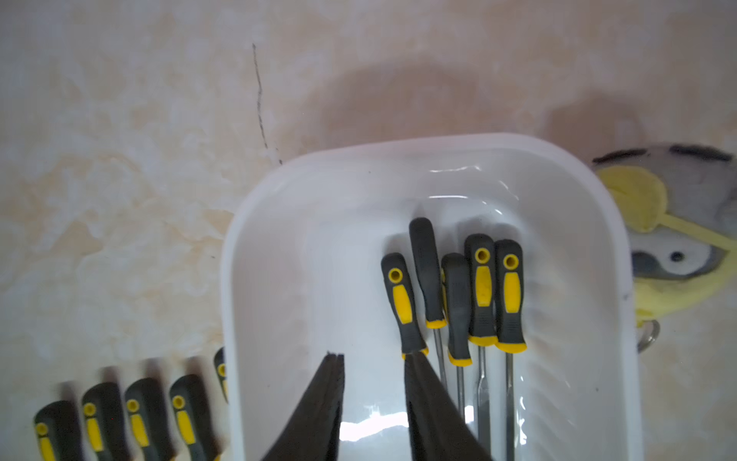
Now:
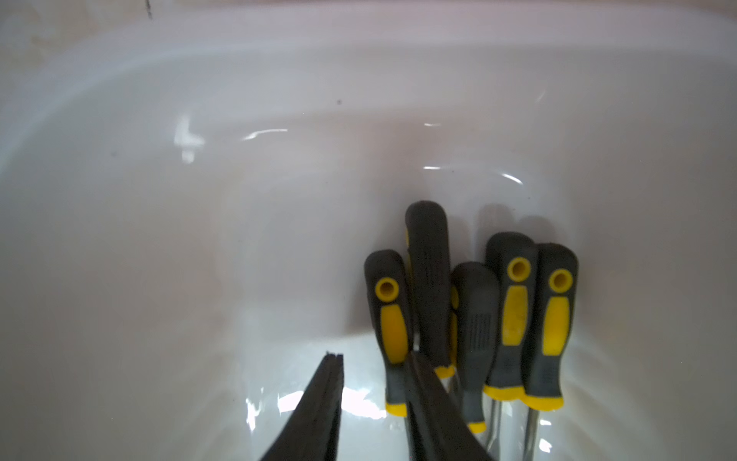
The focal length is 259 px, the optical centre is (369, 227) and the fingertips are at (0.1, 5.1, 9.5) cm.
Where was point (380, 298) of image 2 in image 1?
[392, 281]
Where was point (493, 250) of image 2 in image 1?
[466, 245]
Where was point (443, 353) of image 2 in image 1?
[440, 311]
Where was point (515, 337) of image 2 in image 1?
[485, 301]
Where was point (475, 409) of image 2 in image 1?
[464, 347]
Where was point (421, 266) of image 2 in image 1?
[418, 259]
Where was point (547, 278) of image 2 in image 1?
[502, 261]
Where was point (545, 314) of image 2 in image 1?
[503, 284]
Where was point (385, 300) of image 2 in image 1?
[395, 283]
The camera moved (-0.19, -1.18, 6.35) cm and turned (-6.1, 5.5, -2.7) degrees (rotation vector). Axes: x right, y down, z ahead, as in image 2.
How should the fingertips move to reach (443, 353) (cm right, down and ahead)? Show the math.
In image 1: (440, 311)
Lens distortion: small
With the camera's turn undone = (440, 311) rotated by (6.1, -5.5, 2.7) degrees = (409, 283)
Disparity in y = 283 - 353 = -70 px
Pixels from centre = 283 - 227 = 56 px
Depth = (focal length × move down - pixels from centre × move ahead) / disparity = (259 × (-1.18) - 56 × 6.35) / (-70) = (-305.62 - 355.6) / (-70) = -661.22 / (-70) = 9.4 cm
Right of the camera ≈ 2.7 cm
Down from the camera ≈ 4.3 cm
Offset = (right, down, depth) - fingertips = (2.7, 4.3, 9.4) - (0.1, 5.1, 9.5) = (2.6, -0.8, -0.1) cm
Would the fingertips close on that exact spot? maybe
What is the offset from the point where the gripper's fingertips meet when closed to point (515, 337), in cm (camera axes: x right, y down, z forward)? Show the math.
In image 1: (485, 301)
Lens distortion: small
With the camera's turn undone = (485, 301) rotated by (6.1, -5.5, 2.7) degrees = (451, 274)
Disparity in x = 451 - 515 = -64 px
Pixels from centre = 451 - 369 = 82 px
Depth = (focal length × move right - pixels from centre × move ahead) / disparity = (259 × (-0.19) - 82 × 6.35) / (-64) = (-49.21 - 520.7) / (-64) = -569.91 / (-64) = 8.9 cm
Right of the camera ≈ 5.0 cm
Down from the camera ≈ 3.6 cm
Offset = (right, down, depth) - fingertips = (5.0, 3.6, 8.9) - (0.1, 5.1, 9.5) = (4.9, -1.5, -0.6) cm
Would the fingertips close on that exact spot? maybe
